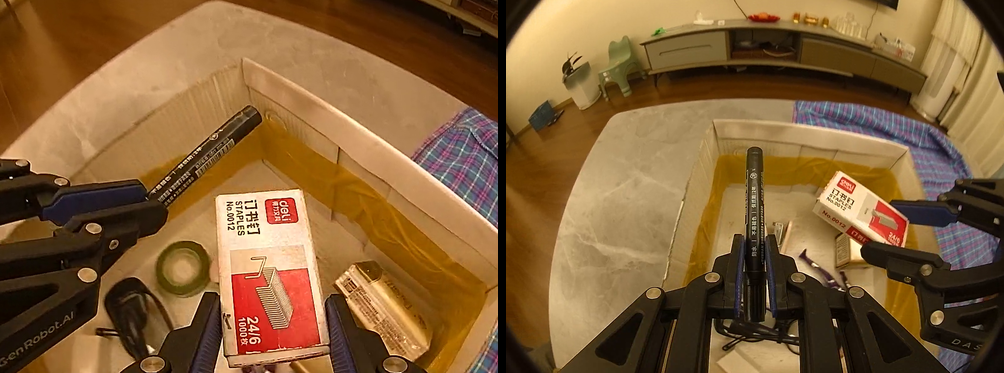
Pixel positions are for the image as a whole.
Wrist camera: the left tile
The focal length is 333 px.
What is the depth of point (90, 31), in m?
1.505
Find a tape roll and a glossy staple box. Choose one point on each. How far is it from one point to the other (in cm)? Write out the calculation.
Tape roll: pixel (183, 267), depth: about 27.3 cm
Glossy staple box: pixel (268, 261), depth: about 12.4 cm
Offset in the image plane: about 7.9 cm
Depth offset = 27.3 - 12.4 = 14.9 cm
Straight-line distance = sqrt(offset in the image plane^2 + depth offset^2) = sqrt(7.9^2 + 14.9^2) = 16.9 cm
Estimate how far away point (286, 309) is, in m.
0.114
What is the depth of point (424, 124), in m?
0.329
